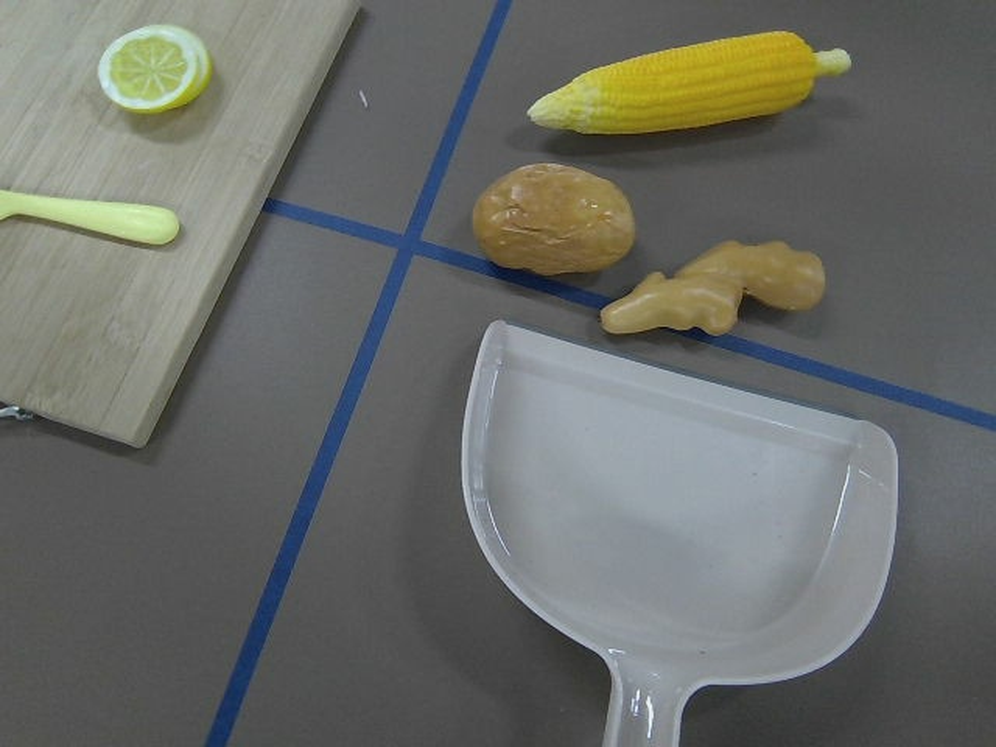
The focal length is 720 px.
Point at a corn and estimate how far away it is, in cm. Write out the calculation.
Position in the image: (758, 73)
Opposite edges: (528, 114), (848, 58)
Size in the image = √((848 - 528)² + (114 - 58)²) = 325 px
Actual size ≈ 21.4 cm
Depth = focal length × actual size / size in the image = 720 × 21.4 / 325 = 47.4 cm
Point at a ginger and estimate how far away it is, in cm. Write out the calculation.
Position in the image: (772, 273)
Opposite edges: (601, 323), (819, 259)
Size in the image = √((819 - 601)² + (323 - 259)²) = 227 px
Actual size ≈ 13.3 cm
Depth = focal length × actual size / size in the image = 720 × 13.3 / 227 = 42.2 cm
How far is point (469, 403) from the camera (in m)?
0.399
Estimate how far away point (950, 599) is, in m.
0.395
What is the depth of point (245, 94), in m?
0.452
